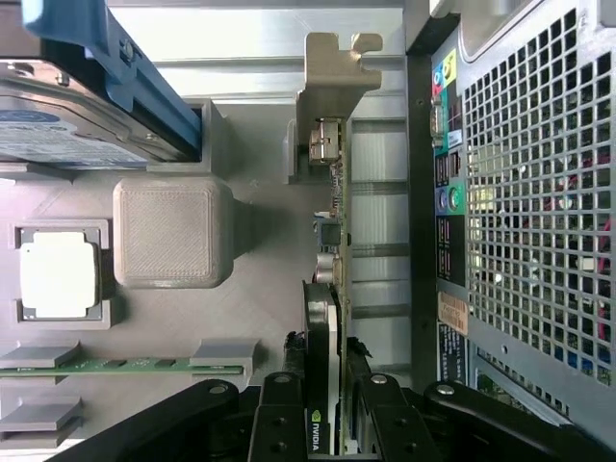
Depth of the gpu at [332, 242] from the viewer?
approximately 150 millimeters
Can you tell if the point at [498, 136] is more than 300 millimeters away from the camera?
no
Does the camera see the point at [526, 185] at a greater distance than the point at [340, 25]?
no
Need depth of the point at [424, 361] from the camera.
approximately 232 millimeters
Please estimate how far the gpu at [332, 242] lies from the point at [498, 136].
approximately 84 millimeters
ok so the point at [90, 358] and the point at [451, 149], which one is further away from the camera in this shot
the point at [90, 358]
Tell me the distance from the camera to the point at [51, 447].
approximately 212 millimeters
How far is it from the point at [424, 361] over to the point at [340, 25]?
approximately 217 millimeters
